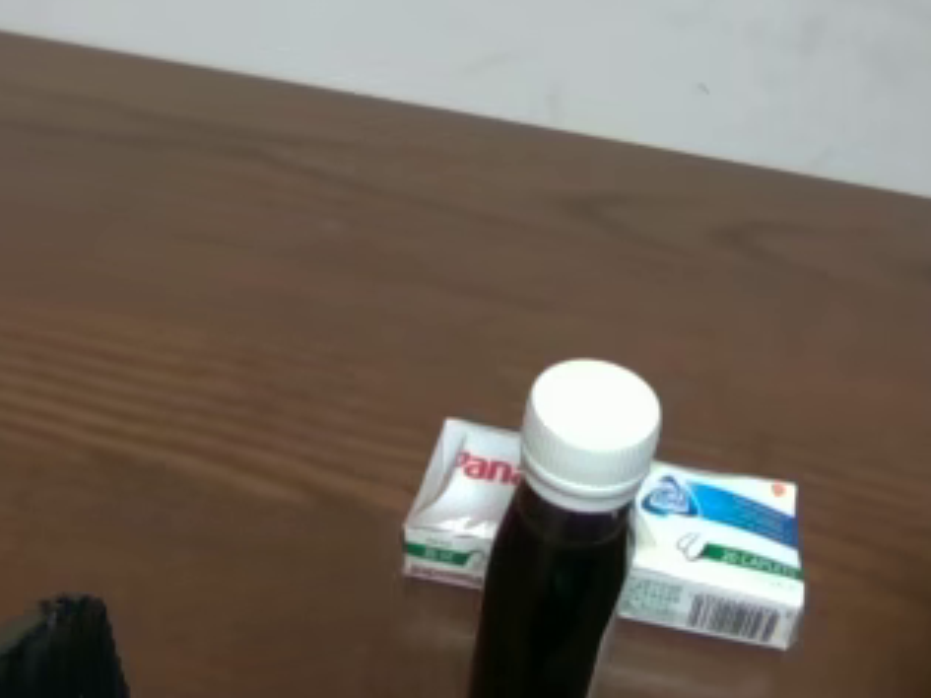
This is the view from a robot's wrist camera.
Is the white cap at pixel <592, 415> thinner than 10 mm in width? nope
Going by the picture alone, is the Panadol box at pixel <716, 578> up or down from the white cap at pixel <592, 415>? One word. down
